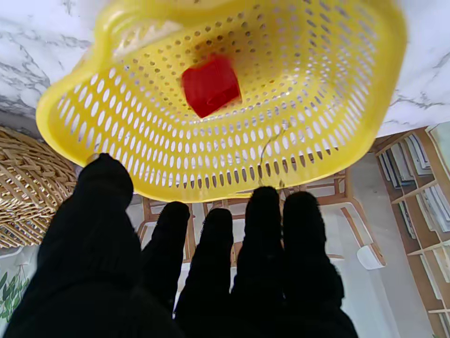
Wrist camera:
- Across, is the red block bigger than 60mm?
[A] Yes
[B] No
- [B] No
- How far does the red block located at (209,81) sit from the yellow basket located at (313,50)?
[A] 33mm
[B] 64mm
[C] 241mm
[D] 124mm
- [B] 64mm
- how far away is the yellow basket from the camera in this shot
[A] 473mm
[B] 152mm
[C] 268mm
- [B] 152mm
